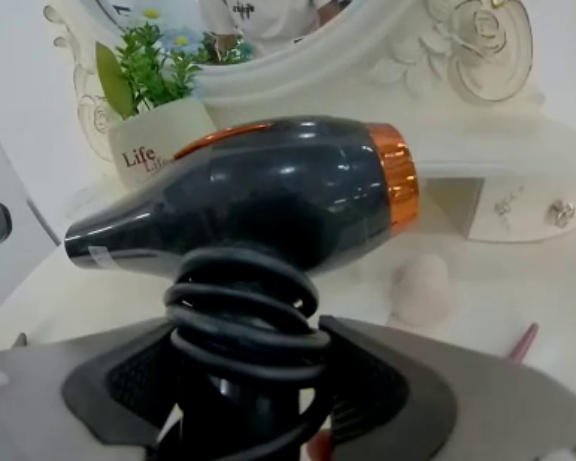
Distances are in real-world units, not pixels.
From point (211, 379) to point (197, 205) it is 0.077 meters.
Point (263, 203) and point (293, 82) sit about 0.190 meters from each other.
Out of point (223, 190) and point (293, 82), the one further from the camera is point (293, 82).
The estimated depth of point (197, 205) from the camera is 0.092 meters.
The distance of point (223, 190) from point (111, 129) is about 0.189 meters.
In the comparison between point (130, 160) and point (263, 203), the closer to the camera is point (263, 203).
